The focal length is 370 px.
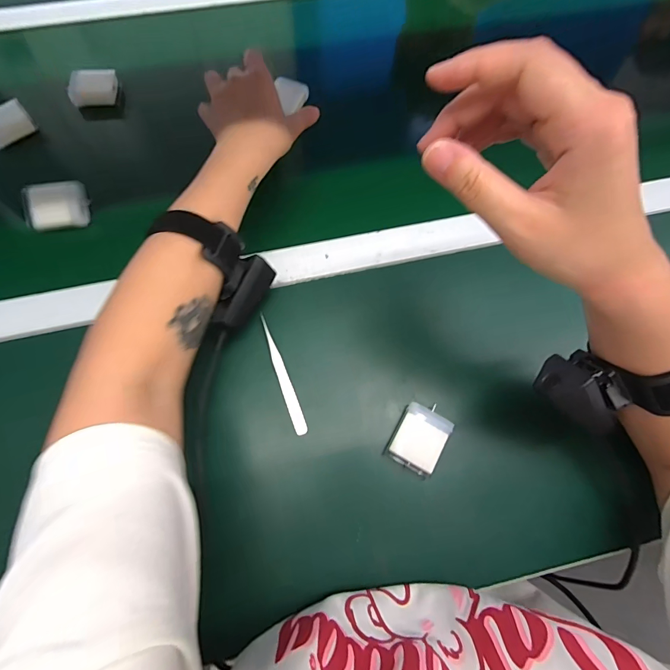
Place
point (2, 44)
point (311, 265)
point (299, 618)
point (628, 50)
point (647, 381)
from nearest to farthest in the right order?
point (647, 381) < point (299, 618) < point (311, 265) < point (2, 44) < point (628, 50)

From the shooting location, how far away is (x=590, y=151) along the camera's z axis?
0.153 meters

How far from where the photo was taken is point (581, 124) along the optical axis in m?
0.149

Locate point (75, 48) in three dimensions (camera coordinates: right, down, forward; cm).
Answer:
(-95.3, -104.7, 134.9)

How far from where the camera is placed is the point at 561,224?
16.7 centimetres

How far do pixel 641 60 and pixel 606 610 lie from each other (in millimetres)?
1839

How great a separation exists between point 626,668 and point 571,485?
5.07 inches

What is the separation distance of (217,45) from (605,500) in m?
1.629

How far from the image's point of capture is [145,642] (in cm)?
15.2

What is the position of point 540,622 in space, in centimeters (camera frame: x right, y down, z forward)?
(12.7, 17.9, 23.2)

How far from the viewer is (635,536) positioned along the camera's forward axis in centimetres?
30.1

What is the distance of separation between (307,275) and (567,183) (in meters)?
0.256

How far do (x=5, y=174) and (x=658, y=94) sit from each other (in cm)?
243.4

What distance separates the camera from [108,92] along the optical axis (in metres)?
0.447

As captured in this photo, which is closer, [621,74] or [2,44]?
[2,44]

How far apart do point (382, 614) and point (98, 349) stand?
26.0 cm

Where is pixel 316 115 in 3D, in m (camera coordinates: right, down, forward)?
(-0.021, -0.237, 0.399)

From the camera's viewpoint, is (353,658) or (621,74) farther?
(621,74)

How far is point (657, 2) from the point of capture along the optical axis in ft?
4.015

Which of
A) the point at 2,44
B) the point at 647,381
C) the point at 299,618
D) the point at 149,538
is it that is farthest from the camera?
the point at 2,44

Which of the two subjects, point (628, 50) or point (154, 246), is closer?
point (154, 246)

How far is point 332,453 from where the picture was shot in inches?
12.92

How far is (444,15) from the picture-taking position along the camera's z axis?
2.814ft
